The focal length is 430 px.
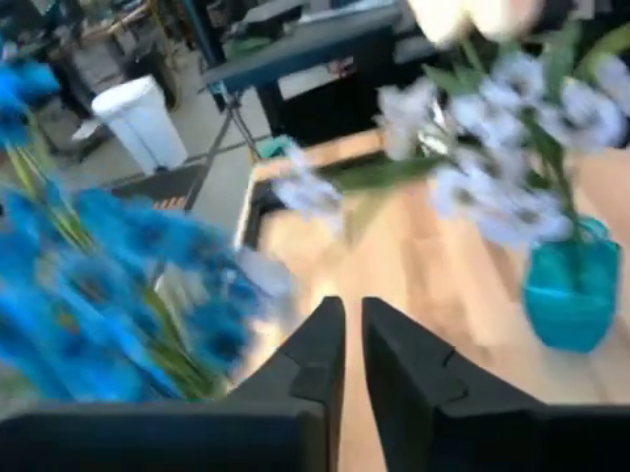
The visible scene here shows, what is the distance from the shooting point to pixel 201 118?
3.65 metres

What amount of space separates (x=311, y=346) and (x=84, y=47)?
4.99 metres

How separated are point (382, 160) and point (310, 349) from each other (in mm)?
653

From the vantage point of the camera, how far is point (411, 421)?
6.7 centimetres

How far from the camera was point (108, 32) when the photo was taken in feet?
13.48

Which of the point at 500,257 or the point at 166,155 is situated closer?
the point at 500,257

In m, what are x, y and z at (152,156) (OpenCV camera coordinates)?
(-1.184, -0.579, 3.097)

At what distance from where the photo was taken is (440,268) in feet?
1.68

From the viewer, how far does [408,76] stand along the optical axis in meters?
0.93

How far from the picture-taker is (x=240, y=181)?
2664 millimetres

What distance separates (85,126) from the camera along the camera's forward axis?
4.12 m

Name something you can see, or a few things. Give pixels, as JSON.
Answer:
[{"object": "blue clusters", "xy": [103, 289]}]

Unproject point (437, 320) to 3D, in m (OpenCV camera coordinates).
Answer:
(0.133, 0.092, 0.460)

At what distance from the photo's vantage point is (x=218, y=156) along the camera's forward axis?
9.922 ft

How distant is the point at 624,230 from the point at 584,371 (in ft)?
0.62

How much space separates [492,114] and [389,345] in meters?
0.20

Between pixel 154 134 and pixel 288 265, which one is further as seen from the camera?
pixel 154 134

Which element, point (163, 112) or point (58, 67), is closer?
point (163, 112)
